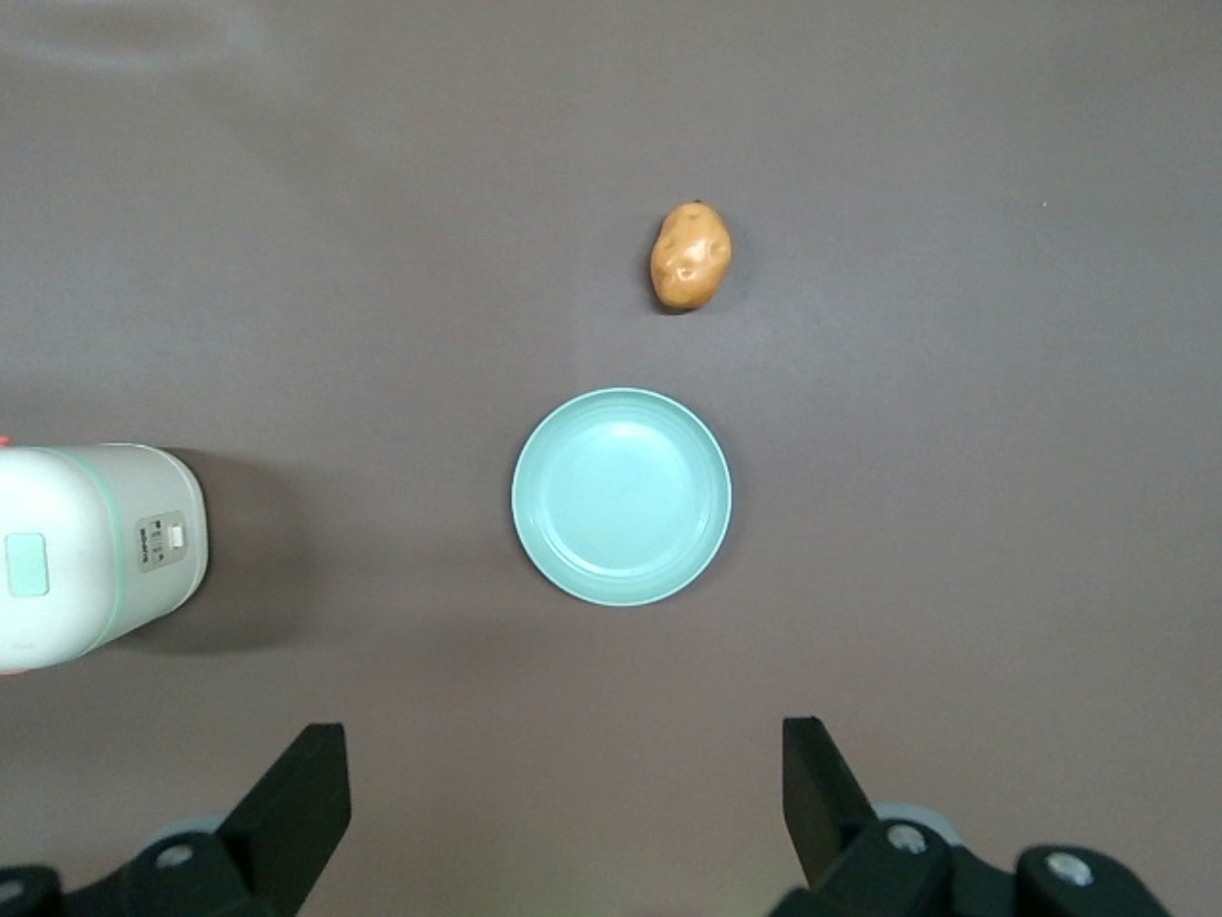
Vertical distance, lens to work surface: 27.1 inches
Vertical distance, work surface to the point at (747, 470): 0.0 inches
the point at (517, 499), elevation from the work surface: 1.0 inches
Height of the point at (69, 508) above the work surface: 6.9 inches
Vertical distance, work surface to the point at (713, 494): 0.6 inches
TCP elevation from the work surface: 21.1 inches
